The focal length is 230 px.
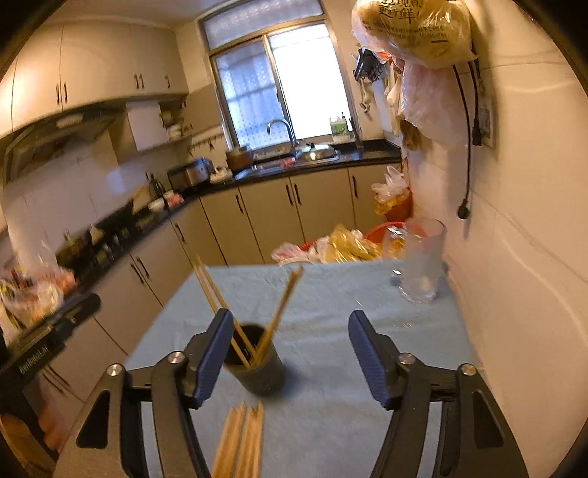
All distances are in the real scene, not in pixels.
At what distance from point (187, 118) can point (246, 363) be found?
2.21 m

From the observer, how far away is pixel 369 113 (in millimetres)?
1406

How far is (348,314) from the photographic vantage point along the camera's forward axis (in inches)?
16.03

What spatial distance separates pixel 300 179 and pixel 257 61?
129.8 cm

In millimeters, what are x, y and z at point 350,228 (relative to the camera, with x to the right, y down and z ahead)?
(407, -166, 1455)

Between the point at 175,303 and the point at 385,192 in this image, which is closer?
the point at 175,303

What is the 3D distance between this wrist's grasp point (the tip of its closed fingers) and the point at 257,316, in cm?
34.8

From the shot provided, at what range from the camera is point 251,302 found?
1.640 ft

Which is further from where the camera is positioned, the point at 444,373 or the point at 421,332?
the point at 421,332

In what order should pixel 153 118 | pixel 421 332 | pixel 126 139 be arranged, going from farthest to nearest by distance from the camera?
pixel 153 118
pixel 126 139
pixel 421 332

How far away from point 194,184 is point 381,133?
1.47m

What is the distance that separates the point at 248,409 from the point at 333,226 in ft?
4.30

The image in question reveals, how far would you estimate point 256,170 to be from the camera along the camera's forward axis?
1.61 meters

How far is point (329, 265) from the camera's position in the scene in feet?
1.80

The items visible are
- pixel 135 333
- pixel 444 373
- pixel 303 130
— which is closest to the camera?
pixel 444 373

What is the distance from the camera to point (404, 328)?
344 mm

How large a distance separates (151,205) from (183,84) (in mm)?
1208

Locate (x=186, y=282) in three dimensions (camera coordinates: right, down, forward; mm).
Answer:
(-308, 87, 627)

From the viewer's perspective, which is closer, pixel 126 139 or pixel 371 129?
pixel 126 139

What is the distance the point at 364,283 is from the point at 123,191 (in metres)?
1.83

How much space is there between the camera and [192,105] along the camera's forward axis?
1619 millimetres

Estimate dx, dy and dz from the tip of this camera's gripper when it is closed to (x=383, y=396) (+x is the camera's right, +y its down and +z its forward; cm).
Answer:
(3.2, 1.3, -6.6)

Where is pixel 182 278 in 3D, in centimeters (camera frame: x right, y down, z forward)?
(-70.3, 16.1, 136.3)

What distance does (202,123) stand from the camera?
1722mm

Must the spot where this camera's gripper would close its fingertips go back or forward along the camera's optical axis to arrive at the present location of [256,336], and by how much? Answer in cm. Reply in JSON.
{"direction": "forward", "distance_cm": 17.8}

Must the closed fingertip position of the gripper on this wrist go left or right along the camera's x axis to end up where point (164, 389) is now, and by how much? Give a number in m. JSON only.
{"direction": "left", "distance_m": 0.042}

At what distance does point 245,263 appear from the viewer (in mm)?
1838
